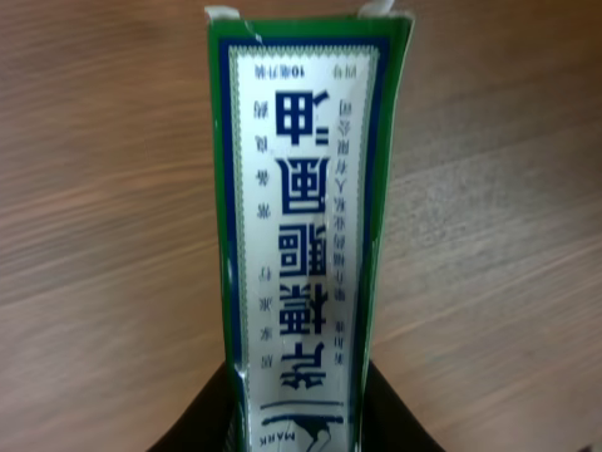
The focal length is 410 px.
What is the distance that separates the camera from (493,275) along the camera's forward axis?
230 mm

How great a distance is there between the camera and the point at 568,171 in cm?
21.0

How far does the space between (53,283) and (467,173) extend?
7.08 inches

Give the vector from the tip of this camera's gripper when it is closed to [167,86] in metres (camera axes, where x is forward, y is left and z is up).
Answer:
(0.037, 0.043, 0.080)

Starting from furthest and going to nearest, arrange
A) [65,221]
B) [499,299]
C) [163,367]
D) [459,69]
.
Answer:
[499,299]
[163,367]
[459,69]
[65,221]

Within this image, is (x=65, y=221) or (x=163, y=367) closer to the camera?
(x=65, y=221)

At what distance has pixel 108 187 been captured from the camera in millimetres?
141

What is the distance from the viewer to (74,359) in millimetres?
168

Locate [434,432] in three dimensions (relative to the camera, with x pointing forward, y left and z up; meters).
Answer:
(0.294, -0.097, -0.150)

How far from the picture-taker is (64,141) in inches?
5.11

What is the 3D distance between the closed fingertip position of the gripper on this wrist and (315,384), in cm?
2.4

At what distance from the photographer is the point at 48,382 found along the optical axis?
169 millimetres

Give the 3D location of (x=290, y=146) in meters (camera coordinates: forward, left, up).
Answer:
(0.062, 0.002, 0.012)

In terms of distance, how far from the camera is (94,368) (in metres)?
0.17

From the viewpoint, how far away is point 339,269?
68 mm

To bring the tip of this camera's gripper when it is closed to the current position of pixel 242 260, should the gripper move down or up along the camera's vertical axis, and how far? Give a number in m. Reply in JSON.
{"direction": "up", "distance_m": 0.029}

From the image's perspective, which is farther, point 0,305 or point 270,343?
point 0,305

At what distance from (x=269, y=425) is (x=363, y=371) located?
20mm

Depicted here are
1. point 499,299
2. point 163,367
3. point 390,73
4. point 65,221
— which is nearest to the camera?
point 390,73

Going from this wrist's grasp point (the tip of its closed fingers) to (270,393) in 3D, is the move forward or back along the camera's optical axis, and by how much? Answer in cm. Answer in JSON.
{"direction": "back", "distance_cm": 2.3}

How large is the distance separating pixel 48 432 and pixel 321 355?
17.6 cm

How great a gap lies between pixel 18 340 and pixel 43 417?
4.5 cm

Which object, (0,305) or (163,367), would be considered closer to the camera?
(0,305)

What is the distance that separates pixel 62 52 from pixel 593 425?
50.3 cm

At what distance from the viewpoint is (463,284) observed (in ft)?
0.74

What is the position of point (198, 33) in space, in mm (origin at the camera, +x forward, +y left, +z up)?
(128, 32, 61)
